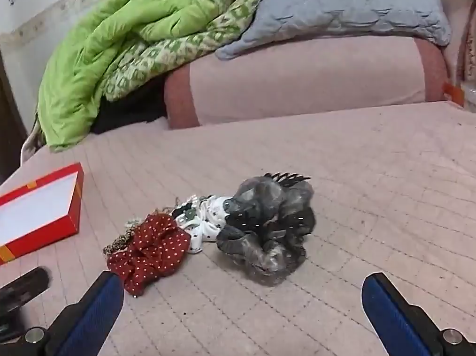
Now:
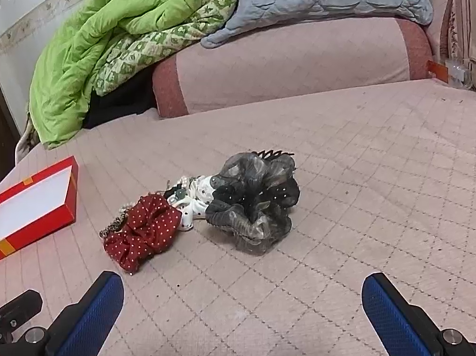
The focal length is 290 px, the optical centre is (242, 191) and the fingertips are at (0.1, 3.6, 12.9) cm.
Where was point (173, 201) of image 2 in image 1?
[182, 222]
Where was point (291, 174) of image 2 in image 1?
[308, 203]
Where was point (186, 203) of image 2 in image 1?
[195, 225]
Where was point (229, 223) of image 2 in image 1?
[242, 252]
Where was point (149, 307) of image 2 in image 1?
[153, 334]
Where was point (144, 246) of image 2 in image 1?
[150, 269]
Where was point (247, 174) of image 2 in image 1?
[263, 200]
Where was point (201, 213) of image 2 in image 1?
[211, 236]
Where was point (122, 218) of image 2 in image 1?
[128, 235]
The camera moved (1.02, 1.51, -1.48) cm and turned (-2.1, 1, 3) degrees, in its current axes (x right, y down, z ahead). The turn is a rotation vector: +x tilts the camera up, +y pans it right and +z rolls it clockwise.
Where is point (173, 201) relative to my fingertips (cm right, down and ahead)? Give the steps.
Match in image 1: (182, 222)
Lens distortion: small
Without the rotation = (182, 222) rotated by (2.1, -1, -3) degrees = (178, 215)
Disparity in y = 215 - 201 = 14 px
Pixels from centre = 215 - 191 = 24 px
Depth = (focal length * move down - pixels from centre * move ahead) / disparity = (290 * 1.51 - 24 * (-1.48)) / 14 = (437.9 - (-35.52)) / 14 = 473.42 / 14 = 33.8 cm
Right of the camera ~ -8.3 cm
Down from the camera ~ 1.3 cm
Offset = (right, down, depth) - fingertips = (-8.3, 1.3, 33.8) - (0.1, 3.6, 12.9) = (-8.4, -2.3, 20.9) cm
Between the fingers? no
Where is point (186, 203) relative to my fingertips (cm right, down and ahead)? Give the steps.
Match in image 1: (195, 225)
Lens distortion: small
Without the rotation = (195, 225) rotated by (2.1, -1, -3) degrees = (192, 217)
Disparity in y = 217 - 203 = 14 px
Pixels from centre = 217 - 191 = 26 px
Depth = (focal length * move down - pixels from centre * move ahead) / disparity = (290 * 1.51 - 26 * (-1.48)) / 14 = (437.9 - (-38.48)) / 14 = 476.38 / 14 = 34.0 cm
Right of the camera ~ -6.8 cm
Down from the camera ~ 1.5 cm
Offset = (right, down, depth) - fingertips = (-6.8, 1.5, 34.0) - (0.1, 3.6, 12.9) = (-6.9, -2.1, 21.1) cm
Between the fingers? no
